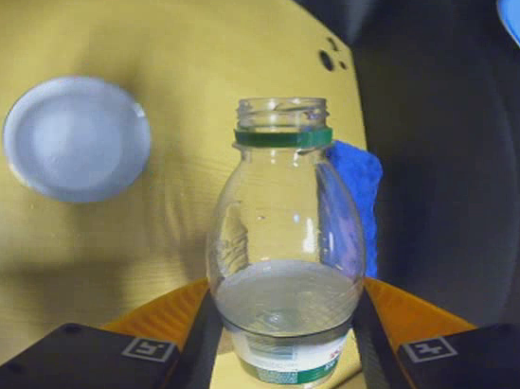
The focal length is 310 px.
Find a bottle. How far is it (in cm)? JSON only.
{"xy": [286, 239], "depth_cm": 9.9}
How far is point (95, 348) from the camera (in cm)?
6.8
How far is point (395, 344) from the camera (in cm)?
8.3
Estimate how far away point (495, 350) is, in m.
0.063
